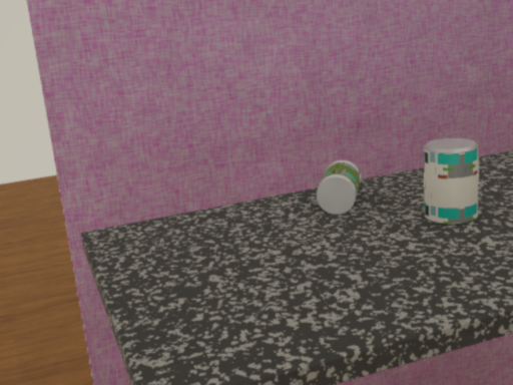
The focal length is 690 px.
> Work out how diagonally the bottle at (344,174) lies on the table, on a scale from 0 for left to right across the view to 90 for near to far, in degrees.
77
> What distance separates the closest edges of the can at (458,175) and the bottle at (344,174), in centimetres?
10
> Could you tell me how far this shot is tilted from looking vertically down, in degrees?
73
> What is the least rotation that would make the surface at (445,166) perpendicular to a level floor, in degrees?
0
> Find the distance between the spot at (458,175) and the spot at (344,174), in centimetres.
18
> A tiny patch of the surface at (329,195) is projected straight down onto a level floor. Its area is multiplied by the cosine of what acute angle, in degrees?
90
